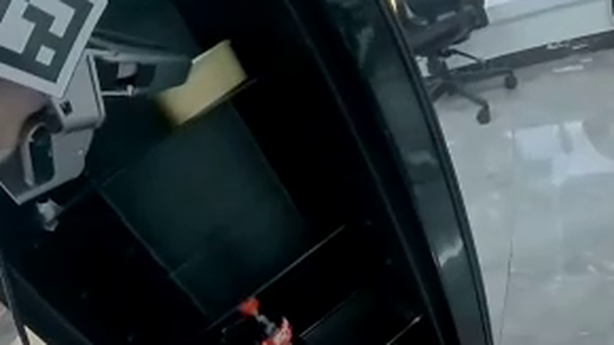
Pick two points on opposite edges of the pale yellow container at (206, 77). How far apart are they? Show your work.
Physical span ~ 9.9 cm
Opposite edges: (164, 113), (239, 58)
Span in the image = sqrt((239 - 164)**2 + (113 - 58)**2) = 93 px
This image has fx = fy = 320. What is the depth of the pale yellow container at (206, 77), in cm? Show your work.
Distance from the camera = focal length * physical span / span in the image = 320 * 9.9 / 93 = 34.1 cm
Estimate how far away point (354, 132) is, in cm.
28.7
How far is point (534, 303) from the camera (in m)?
0.587
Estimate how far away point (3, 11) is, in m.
0.114
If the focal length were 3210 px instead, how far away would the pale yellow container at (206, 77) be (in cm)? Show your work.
Distance from the camera = focal length * physical span / span in the image = 3210 * 9.9 / 93 = 341.7 cm
